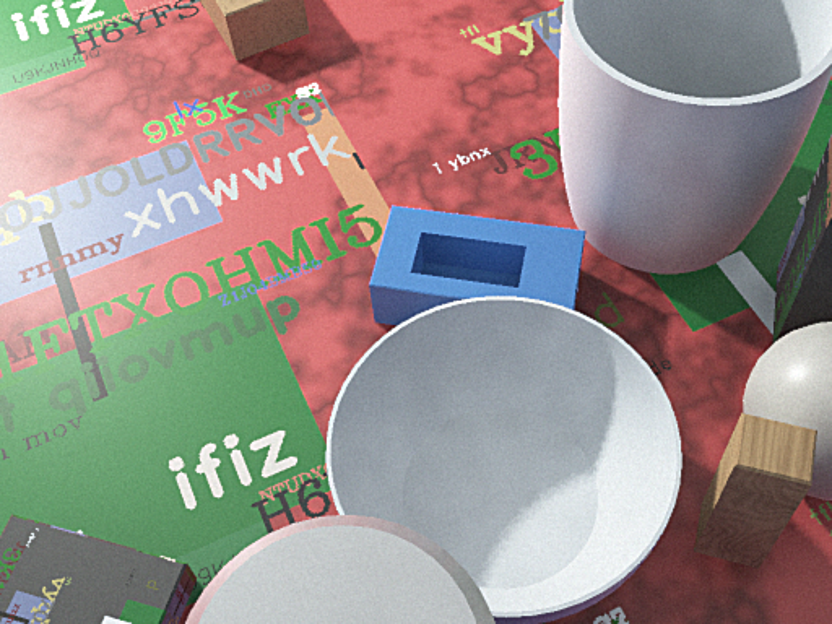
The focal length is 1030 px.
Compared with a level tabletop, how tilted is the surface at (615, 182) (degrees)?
approximately 86 degrees
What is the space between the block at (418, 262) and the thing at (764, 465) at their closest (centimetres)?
approximately 7.2 centimetres
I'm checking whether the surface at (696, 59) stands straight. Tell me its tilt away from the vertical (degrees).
approximately 6 degrees
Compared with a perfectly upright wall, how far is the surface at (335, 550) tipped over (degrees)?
approximately 90 degrees
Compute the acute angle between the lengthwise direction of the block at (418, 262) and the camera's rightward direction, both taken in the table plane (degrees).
approximately 12 degrees
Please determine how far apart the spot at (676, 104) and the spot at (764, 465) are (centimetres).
approximately 11.0 centimetres
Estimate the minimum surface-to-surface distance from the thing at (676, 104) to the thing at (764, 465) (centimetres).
approximately 8.6 centimetres
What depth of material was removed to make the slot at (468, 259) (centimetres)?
approximately 1.9 centimetres
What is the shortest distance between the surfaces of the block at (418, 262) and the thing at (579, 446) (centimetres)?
approximately 1.0 centimetres
